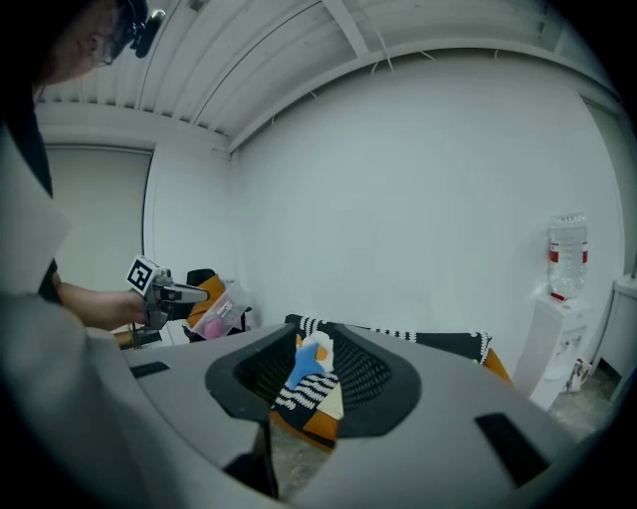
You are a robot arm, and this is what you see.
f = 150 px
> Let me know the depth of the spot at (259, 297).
approx. 66.5 inches
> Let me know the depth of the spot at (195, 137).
approx. 56.1 inches
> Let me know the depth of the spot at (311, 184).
approx. 48.2 inches
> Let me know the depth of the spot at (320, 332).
approx. 42.7 inches
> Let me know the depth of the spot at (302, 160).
approx. 50.2 inches
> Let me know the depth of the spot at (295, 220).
approx. 52.4 inches
